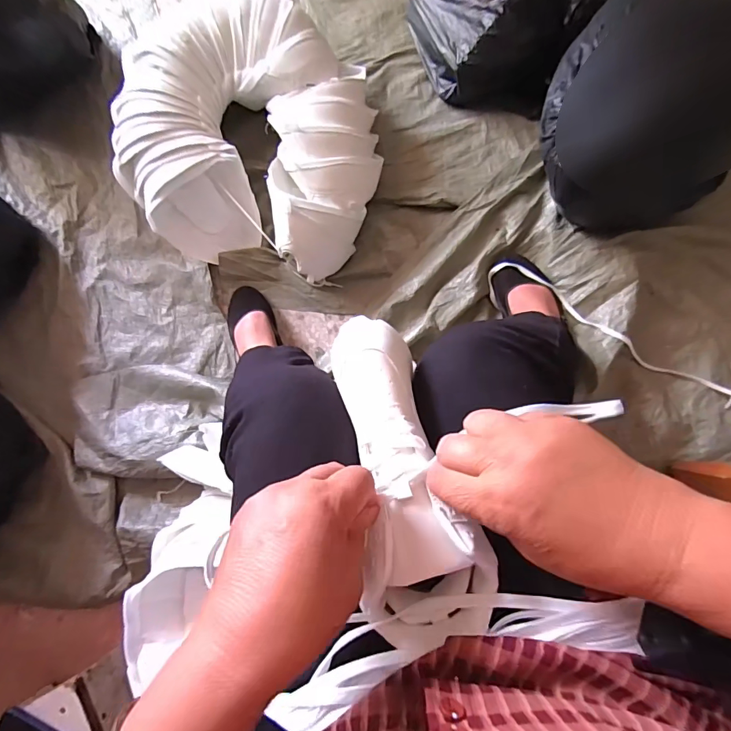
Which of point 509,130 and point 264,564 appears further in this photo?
point 509,130

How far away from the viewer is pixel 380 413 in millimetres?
315

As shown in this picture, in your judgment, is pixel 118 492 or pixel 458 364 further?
pixel 118 492

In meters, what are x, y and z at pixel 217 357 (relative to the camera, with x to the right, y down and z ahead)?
(-0.287, -0.015, 0.826)

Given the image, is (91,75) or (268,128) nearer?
(268,128)

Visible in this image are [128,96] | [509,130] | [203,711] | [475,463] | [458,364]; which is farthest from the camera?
[509,130]

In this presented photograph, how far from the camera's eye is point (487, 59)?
794 mm

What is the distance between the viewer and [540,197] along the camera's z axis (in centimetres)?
79.4

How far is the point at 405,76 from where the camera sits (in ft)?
2.930

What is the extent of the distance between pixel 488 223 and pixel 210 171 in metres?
0.521

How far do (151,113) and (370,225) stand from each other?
43.0 cm

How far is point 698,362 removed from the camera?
768mm

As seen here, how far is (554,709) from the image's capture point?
0.222 metres

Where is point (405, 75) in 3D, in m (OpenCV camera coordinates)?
(0.080, -0.592, 0.893)

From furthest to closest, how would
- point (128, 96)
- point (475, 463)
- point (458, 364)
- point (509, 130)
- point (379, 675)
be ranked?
1. point (509, 130)
2. point (128, 96)
3. point (458, 364)
4. point (379, 675)
5. point (475, 463)

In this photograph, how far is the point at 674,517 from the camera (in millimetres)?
212

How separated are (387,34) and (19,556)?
1.245 metres

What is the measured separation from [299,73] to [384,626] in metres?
0.858

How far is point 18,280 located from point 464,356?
3.172 feet

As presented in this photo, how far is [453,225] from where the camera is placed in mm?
826

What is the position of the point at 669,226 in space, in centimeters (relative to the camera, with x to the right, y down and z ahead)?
(53.3, -24.3, 77.0)

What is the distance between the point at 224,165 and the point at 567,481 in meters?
0.796

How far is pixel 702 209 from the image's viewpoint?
2.548 feet
